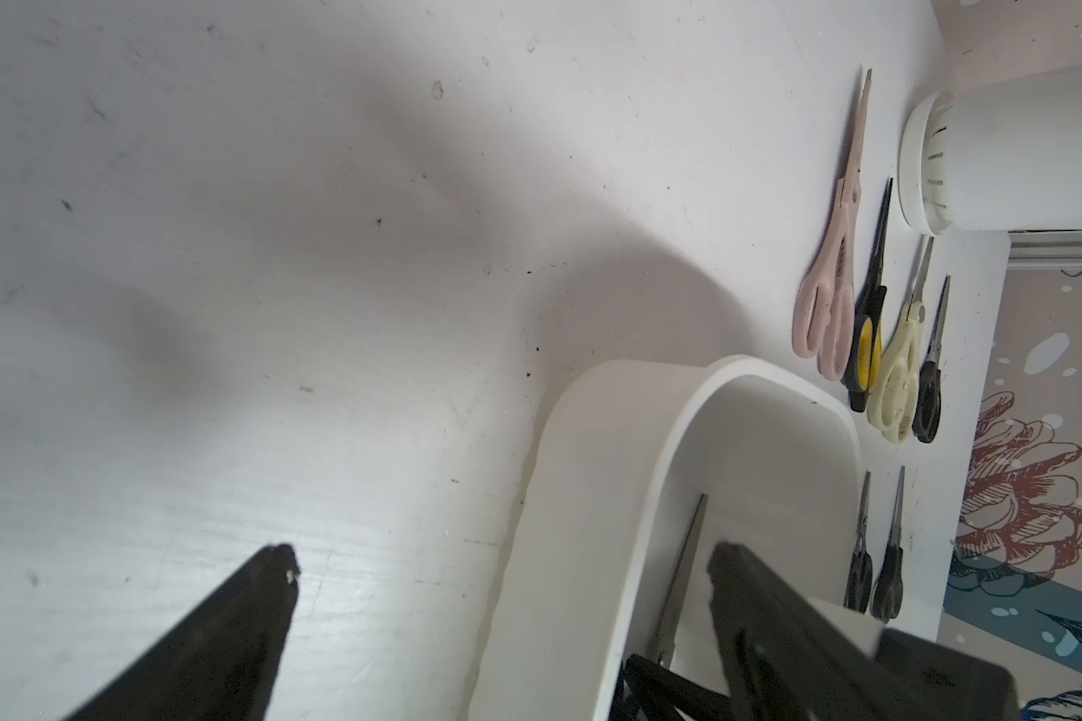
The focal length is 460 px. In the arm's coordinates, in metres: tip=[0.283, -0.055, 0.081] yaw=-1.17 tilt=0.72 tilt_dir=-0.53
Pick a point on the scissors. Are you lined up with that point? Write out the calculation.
Scissors: pixel (822, 311)
Spot straight below the gripper: (382, 455)
Offset right in the image ≈ 0.308 m
Offset up in the image ≈ 0.031 m
Image right, in the arm's axes = (cos(yaw), sin(yaw)) = (cos(-1.17), sin(-1.17)) = (0.390, -0.921)
Image up, in the arm's axes = (-sin(yaw), cos(yaw)) = (0.921, 0.390)
Move = offset right * image right + offset up * image up = 0.308 * (0.390, -0.921) + 0.031 * (0.921, 0.390) = (0.149, -0.272) m
Target = tip + move = (0.283, -0.055) + (0.149, -0.272) = (0.432, -0.327) m
Length of the move = sqrt(0.149^2 + (-0.272)^2) = 0.310 m
Lined up (within 0.02 m)? 0.310 >= 0.02, so no
